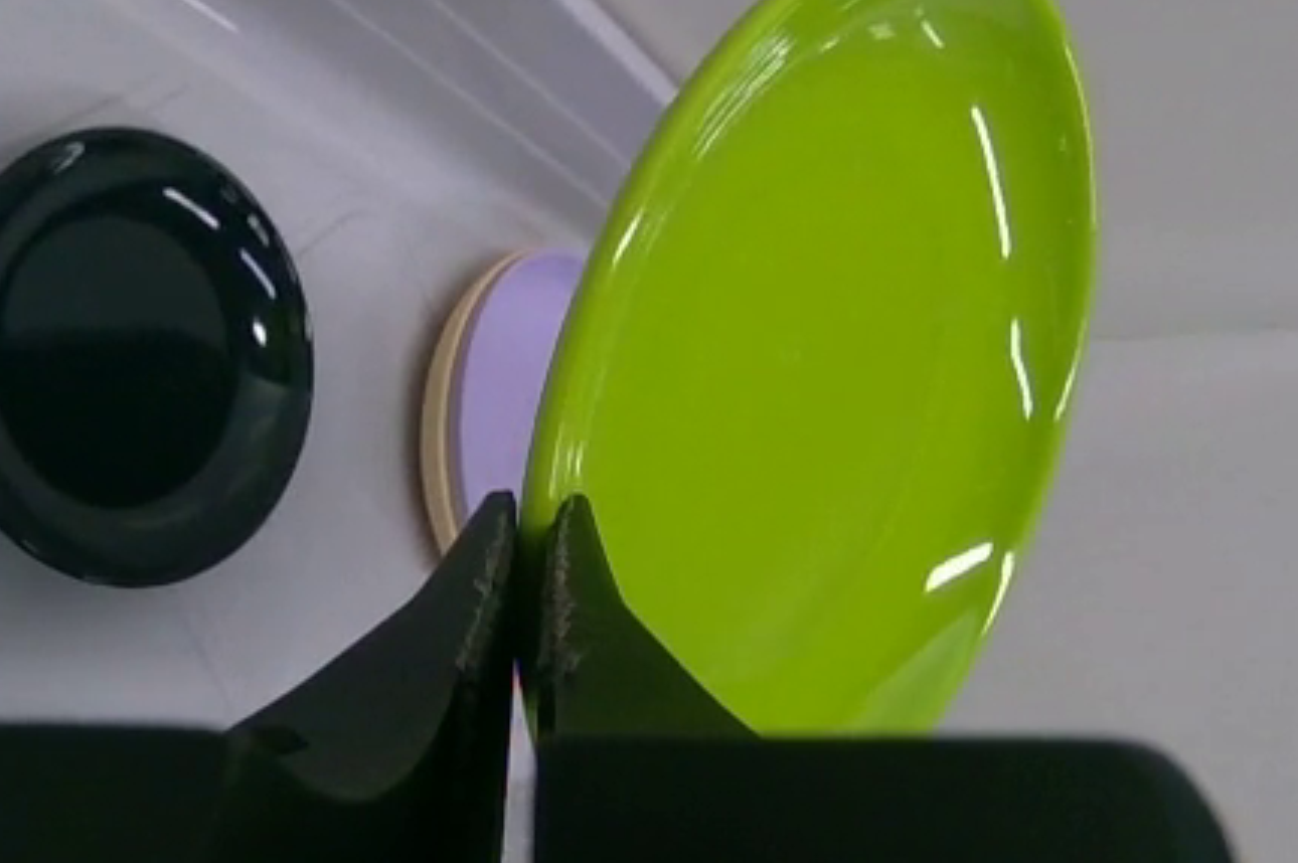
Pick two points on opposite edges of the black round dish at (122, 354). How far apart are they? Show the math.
True size: about 14.5 cm
Opposite edges: (123, 128), (123, 583)
Apparent size = 583 - 128 = 455 px
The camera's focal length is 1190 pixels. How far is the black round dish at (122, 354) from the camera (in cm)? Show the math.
Depth = focal length * true size / apparent size = 1190 * 14.5 / 455 = 37.9 cm
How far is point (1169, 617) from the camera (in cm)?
81.1
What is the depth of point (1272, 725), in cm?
76.8
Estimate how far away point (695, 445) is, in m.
0.177
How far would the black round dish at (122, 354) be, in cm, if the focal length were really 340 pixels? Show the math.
Depth = focal length * true size / apparent size = 340 * 14.5 / 455 = 10.8 cm
